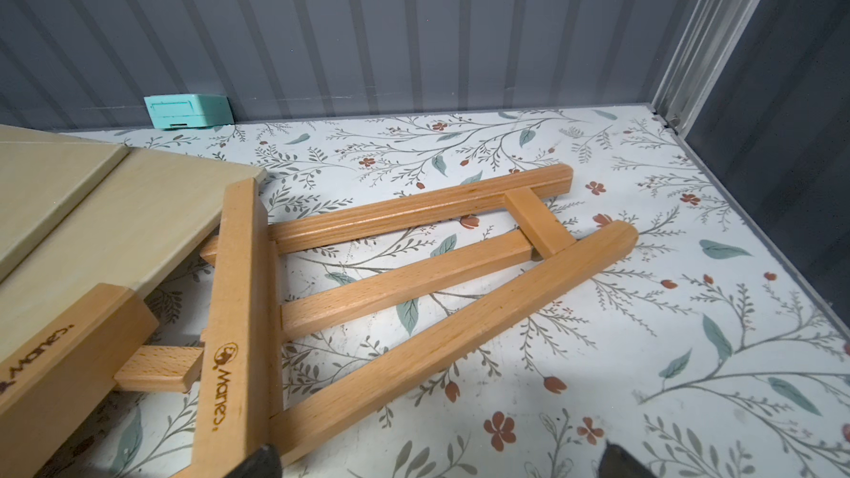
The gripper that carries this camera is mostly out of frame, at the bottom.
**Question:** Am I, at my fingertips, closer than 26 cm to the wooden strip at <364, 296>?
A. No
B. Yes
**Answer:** B

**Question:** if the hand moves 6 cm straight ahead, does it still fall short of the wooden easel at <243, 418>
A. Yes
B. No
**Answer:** B

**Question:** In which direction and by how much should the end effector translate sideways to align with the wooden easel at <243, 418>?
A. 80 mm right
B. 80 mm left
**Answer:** B

